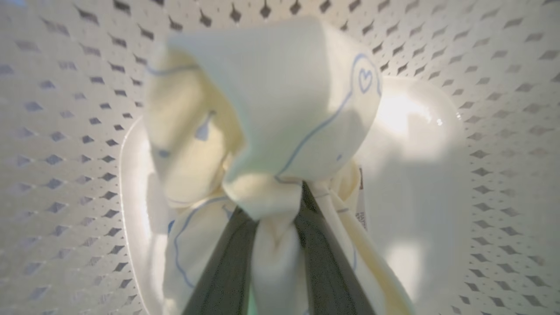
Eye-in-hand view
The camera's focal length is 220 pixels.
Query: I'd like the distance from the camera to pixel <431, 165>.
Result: 186mm.
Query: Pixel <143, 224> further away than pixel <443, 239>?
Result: Nope.
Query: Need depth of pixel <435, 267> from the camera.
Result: 197mm.
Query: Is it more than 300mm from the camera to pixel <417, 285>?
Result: Nope.
